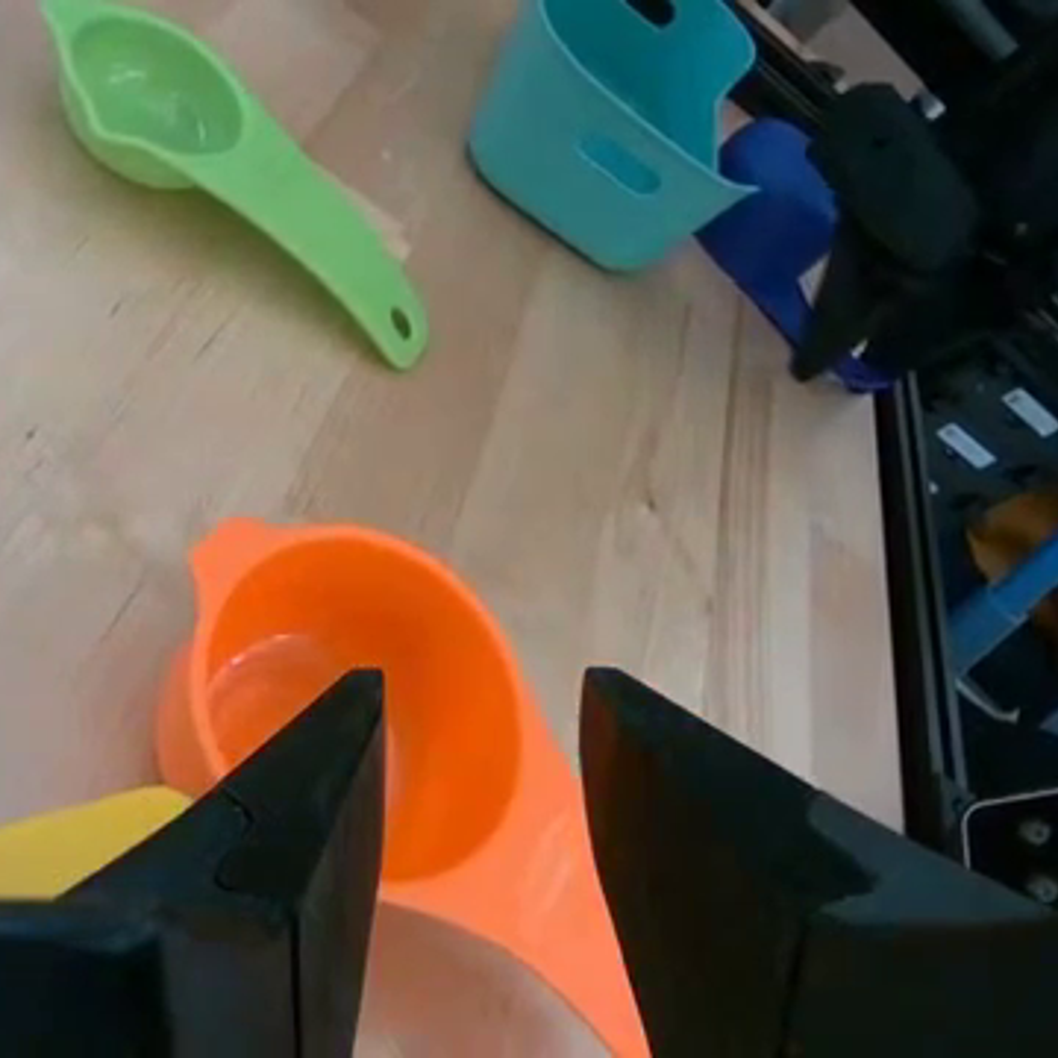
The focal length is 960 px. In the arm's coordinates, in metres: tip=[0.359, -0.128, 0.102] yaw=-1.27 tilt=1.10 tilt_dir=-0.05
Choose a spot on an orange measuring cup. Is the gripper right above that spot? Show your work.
Orange measuring cup: pixel (327, 601)
Going straight down, the gripper lands at: (143, 909)
Error right in the image ≈ 0.021 m
Error up in the image ≈ 0.061 m
Image right, in the arm's axes = (cos(yaw), sin(yaw)) = (cos(-1.27), sin(-1.27)) = (0.296, -0.955)
Image up, in the arm's axes = (-sin(yaw), cos(yaw)) = (0.955, 0.296)
Move = error right × image right + error up × image up = 0.021 × (0.296, -0.955) + 0.061 × (0.955, 0.296) = (0.064, -0.002) m
Goal = tip + move = (0.359, -0.128) + (0.064, -0.002) = (0.423, -0.130) m
Length of the move = √(0.064² + (-0.002)²) = 0.064 m
Lined up (within 0.02 m)? 0.064 ≥ 0.02, so no
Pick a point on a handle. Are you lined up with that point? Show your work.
Handle: pixel (260, 177)
Going straight down, the gripper lands at: (143, 909)
Error right in the image ≈ -0.010 m (as if seen from straight overhead; perspective puts the point's pixel right of the landing spot)
Error up in the image ≈ 0.187 m
Image right, in the arm's axes = (cos(yaw), sin(yaw)) = (cos(-1.27), sin(-1.27)) = (0.296, -0.955)
Image up, in the arm's axes = (-sin(yaw), cos(yaw)) = (0.955, 0.296)
Move = error right × image right + error up × image up = -0.010 × (0.296, -0.955) + 0.187 × (0.955, 0.296) = (0.176, 0.065) m
Goal = tip + move = (0.359, -0.128) + (0.176, 0.065) = (0.535, -0.063) m
Length of the move = √(0.176² + 0.065²) = 0.188 m
Lined up (within 0.02 m)? 0.188 ≥ 0.02, so no
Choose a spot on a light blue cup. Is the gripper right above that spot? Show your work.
Light blue cup: pixel (574, 142)
Going straight down, the gripper lands at: (143, 909)
Error right in the image ≈ 0.091 m
Error up in the image ≈ 0.259 m
Image right, in the arm's axes = (cos(yaw), sin(yaw)) = (cos(-1.27), sin(-1.27)) = (0.296, -0.955)
Image up, in the arm's axes = (-sin(yaw), cos(yaw)) = (0.955, 0.296)
Move = error right × image right + error up × image up = 0.091 × (0.296, -0.955) + 0.259 × (0.955, 0.296) = (0.274, -0.010) m
Goal = tip + move = (0.359, -0.128) + (0.274, -0.010) = (0.633, -0.138) m
Length of the move = √(0.274² + (-0.010)²) = 0.274 m
Lined up (within 0.02 m)? 0.274 ≥ 0.02, so no
